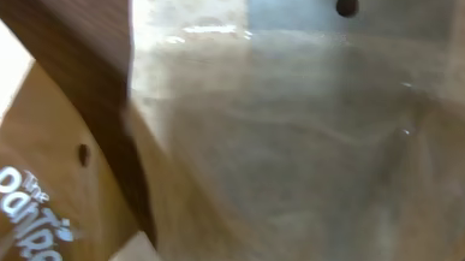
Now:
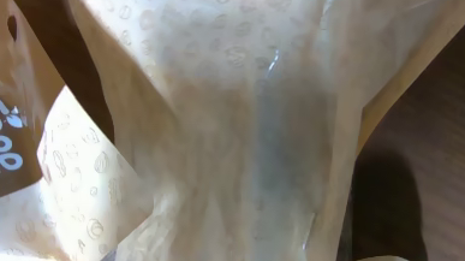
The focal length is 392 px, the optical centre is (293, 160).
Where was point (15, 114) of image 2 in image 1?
[65, 227]
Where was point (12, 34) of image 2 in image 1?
[81, 160]
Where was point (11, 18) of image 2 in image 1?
[83, 146]
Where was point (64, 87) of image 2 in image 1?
[137, 229]
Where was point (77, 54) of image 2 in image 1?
[130, 165]
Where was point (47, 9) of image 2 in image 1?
[105, 119]
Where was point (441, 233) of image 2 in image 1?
out of view
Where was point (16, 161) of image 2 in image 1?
out of view
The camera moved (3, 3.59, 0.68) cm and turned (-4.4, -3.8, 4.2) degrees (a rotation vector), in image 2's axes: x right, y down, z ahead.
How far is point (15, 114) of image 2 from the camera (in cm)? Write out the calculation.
Same point in image 1: (65, 227)
Lens distortion: small
Without the rotation = (65, 227) rotated by (4.4, 3.8, -4.2) degrees = (105, 209)
Shift in y = 209 - 114 = 95 px
Pixels from centre = 209 - 160 = 49 px
Depth = (focal length × move down - pixels from centre × move ahead) / shift = (392 × 3.59 - 49 × 0.68) / 95 = (1407.28 - 33.32) / 95 = 1373.96 / 95 = 14.5 cm
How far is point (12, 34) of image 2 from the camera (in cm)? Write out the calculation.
Same point in image 1: (81, 160)
Lens distortion: small
Without the rotation = (81, 160) rotated by (4.4, 3.8, -4.2) degrees = (113, 144)
Shift in y = 144 - 34 = 110 px
Pixels from centre = 144 - 160 = -16 px
Depth = (focal length × move down - pixels from centre × move ahead) / shift = (392 × 3.59 - (-16) × 0.68) / 110 = (1407.28 - (-10.88)) / 110 = 1418.16 / 110 = 12.9 cm
